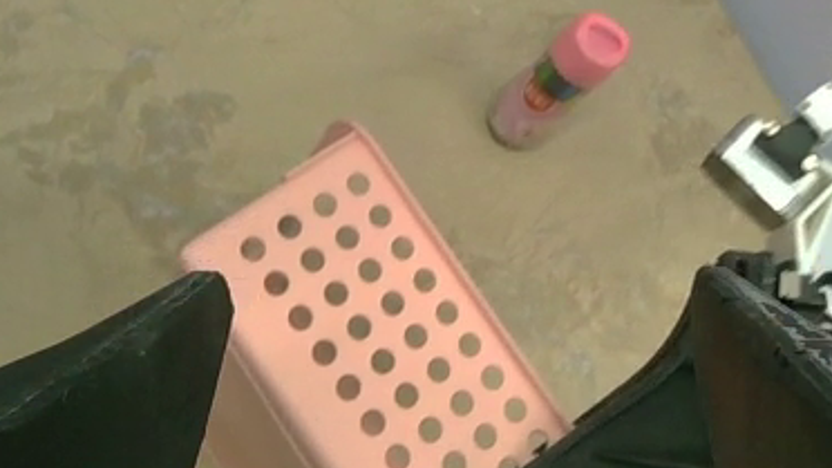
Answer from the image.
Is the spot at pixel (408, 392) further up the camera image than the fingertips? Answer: no
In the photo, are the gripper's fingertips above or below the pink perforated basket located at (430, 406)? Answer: above
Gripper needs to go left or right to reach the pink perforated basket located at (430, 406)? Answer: left
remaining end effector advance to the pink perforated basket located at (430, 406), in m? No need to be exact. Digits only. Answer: 0.06
